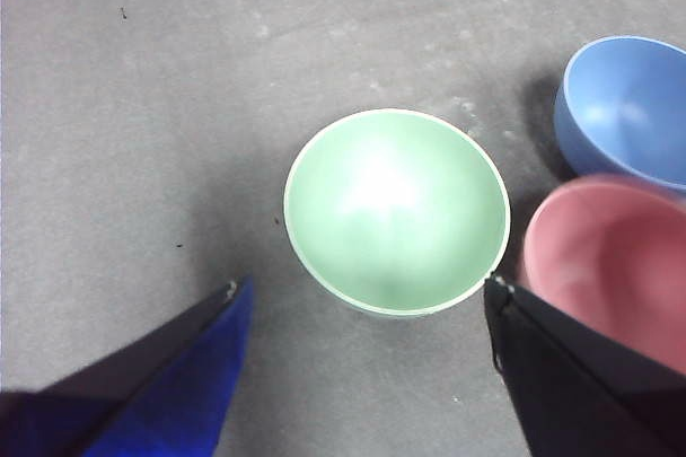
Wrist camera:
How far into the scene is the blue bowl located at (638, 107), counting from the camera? About 466 mm
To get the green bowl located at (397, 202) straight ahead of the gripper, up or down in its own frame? Down
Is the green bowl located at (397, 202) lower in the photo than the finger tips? No
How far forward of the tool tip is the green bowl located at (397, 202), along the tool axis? About 271 mm
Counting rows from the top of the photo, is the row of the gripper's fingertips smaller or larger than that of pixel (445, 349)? Smaller
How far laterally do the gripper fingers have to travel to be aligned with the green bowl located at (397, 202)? Right: 23 mm
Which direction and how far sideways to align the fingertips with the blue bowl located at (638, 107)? Right: 242 mm
